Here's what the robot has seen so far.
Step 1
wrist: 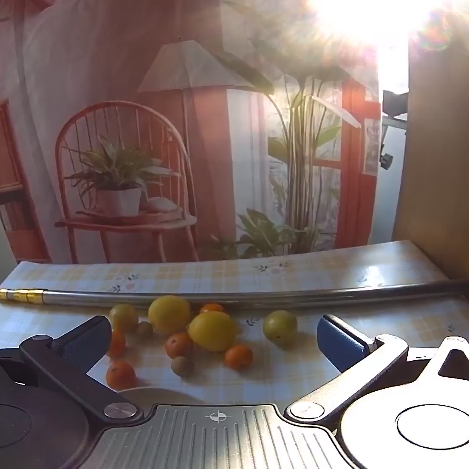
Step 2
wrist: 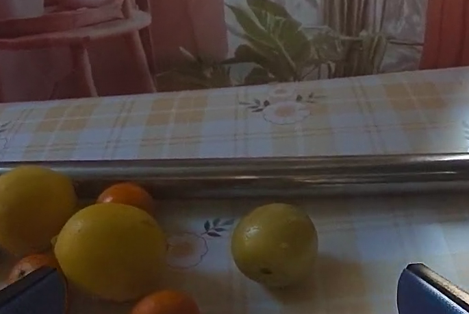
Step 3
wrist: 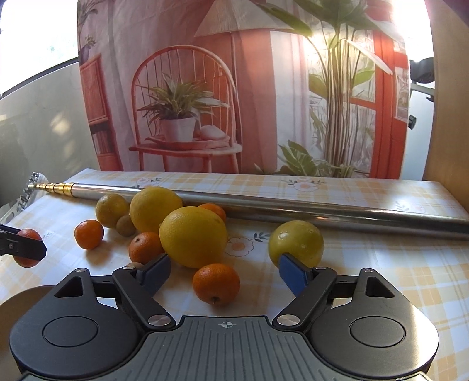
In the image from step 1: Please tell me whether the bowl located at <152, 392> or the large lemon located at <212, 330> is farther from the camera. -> the large lemon
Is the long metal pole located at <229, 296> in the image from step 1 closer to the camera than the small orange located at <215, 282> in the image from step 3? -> no
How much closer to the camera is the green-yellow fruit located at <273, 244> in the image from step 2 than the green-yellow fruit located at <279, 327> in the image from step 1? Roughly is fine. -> 5 inches
